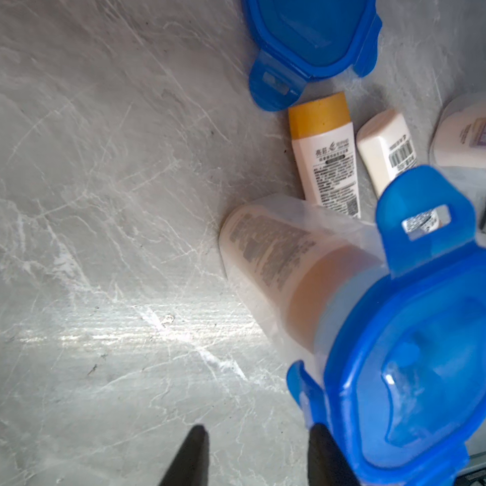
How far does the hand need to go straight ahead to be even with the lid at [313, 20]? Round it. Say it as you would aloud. Eighteen centimetres.
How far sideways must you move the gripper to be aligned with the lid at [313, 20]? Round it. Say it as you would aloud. Right: three centimetres.
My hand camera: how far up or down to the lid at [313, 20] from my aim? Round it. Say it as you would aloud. Up: eleven centimetres.
